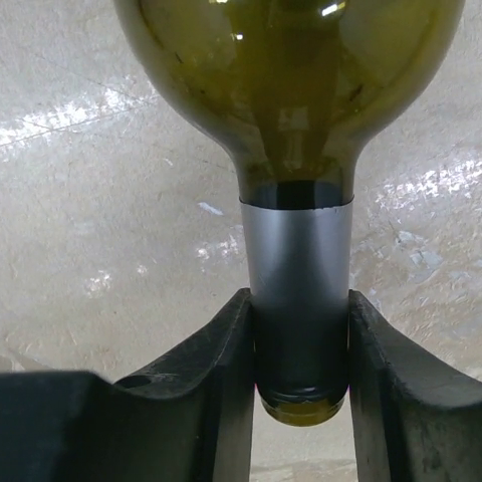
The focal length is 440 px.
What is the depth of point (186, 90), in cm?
9.0
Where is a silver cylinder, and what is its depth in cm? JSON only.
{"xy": [297, 240], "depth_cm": 10.4}
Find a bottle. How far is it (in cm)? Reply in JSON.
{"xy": [288, 74], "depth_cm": 8.3}
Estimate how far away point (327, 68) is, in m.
0.083
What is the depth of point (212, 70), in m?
0.084
